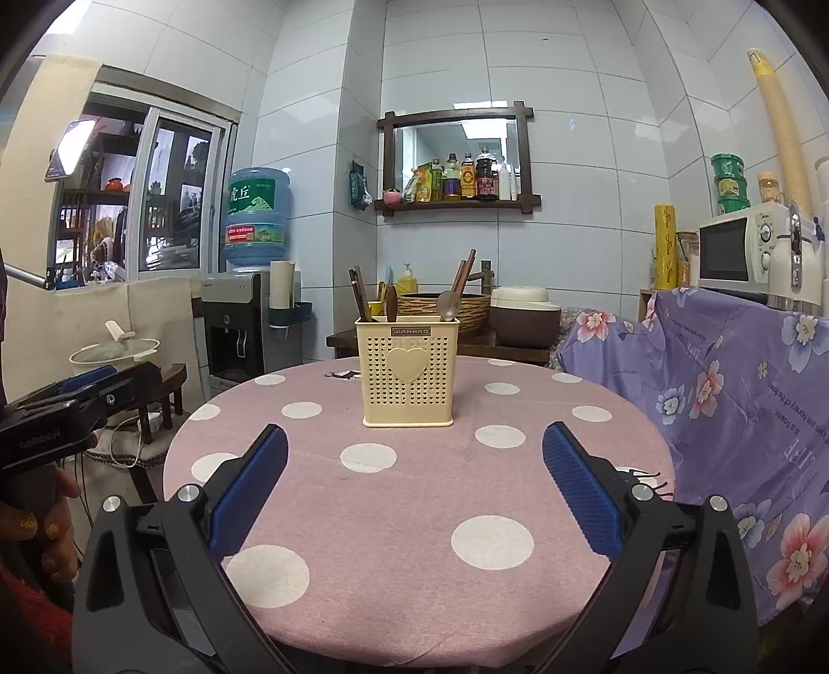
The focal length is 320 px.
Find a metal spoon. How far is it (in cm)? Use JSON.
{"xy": [447, 305], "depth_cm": 46.8}
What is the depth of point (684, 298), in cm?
78.1
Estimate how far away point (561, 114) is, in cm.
114.5
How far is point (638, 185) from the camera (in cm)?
110.2
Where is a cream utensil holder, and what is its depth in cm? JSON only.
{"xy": [407, 371], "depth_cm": 43.8}
